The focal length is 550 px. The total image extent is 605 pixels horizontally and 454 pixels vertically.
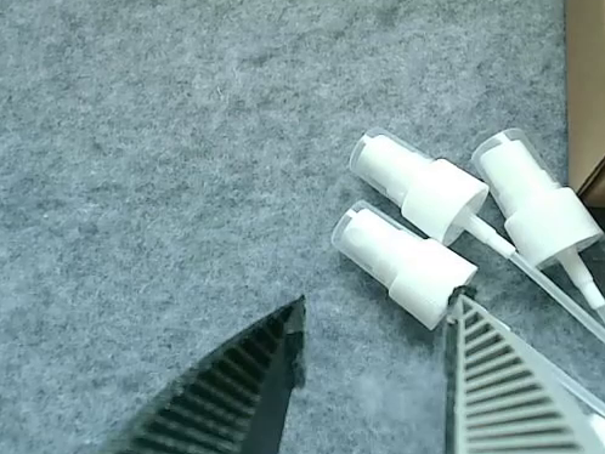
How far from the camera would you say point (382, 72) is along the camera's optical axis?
199 millimetres

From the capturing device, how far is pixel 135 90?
0.215 m

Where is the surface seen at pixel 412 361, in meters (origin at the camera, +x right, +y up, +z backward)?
(0.034, -0.041, -0.166)

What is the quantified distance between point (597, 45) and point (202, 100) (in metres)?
0.134

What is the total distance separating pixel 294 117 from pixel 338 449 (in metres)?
0.113

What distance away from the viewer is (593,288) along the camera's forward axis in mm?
157

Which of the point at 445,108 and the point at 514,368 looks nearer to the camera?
the point at 514,368

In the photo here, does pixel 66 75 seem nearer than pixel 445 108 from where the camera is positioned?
No

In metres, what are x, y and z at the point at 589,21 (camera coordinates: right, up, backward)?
(0.090, 0.064, -0.170)

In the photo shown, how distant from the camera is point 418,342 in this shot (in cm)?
16.7

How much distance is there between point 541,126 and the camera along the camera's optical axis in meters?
0.182

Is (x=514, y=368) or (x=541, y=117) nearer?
(x=514, y=368)

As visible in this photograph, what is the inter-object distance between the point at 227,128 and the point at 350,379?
0.100 m

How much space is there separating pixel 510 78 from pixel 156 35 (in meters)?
0.136

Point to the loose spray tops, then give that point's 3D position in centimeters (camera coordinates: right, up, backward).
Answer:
(406,264), at (3.0, -1.1, -15.6)

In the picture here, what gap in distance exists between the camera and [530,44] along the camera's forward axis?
19.3 cm

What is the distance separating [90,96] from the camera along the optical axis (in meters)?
0.218

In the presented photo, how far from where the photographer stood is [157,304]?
18.6cm
